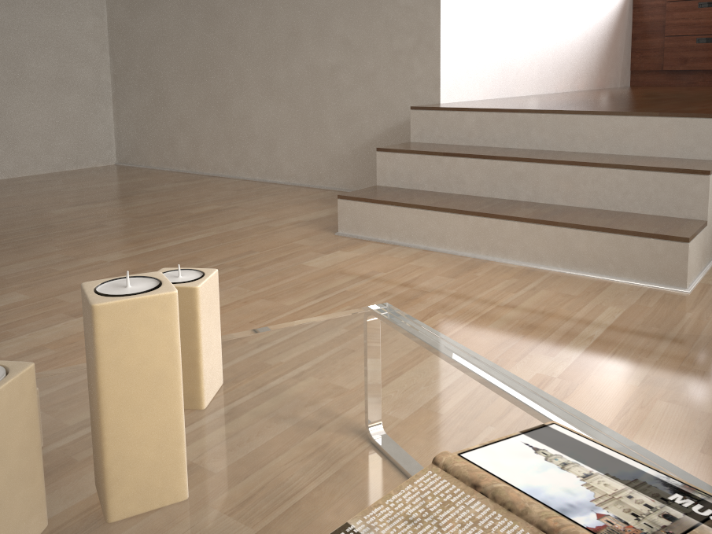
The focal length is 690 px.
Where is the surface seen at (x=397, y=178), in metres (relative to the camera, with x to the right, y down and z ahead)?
(0.16, -0.34, 2.65)

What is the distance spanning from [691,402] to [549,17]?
313 cm

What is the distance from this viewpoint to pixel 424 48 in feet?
9.84

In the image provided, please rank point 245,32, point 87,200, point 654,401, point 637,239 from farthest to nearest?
point 245,32, point 87,200, point 637,239, point 654,401

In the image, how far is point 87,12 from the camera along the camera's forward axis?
4.22m

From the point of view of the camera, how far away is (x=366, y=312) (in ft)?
3.41

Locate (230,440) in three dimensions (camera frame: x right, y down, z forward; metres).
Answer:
(-0.12, 0.17, 0.71)

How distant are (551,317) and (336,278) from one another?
0.64 meters

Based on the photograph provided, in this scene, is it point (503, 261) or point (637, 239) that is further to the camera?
point (503, 261)

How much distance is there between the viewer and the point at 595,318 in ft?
5.59

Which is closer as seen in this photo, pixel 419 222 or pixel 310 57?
pixel 419 222

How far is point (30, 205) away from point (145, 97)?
4.30 feet

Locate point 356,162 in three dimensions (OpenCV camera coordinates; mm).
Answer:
(0, -518, 3385)

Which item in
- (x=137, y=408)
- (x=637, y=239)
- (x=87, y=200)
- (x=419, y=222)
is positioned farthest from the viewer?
(x=87, y=200)

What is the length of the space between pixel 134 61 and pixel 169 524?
4.16m

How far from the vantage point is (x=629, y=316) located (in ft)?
5.60

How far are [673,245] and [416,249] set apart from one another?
0.82m

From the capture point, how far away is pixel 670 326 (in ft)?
5.38

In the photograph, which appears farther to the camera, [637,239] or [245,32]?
[245,32]

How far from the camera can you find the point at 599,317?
1707 millimetres

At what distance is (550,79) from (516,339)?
2.84 m

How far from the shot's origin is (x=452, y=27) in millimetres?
3008

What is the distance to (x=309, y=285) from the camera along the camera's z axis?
2.00m
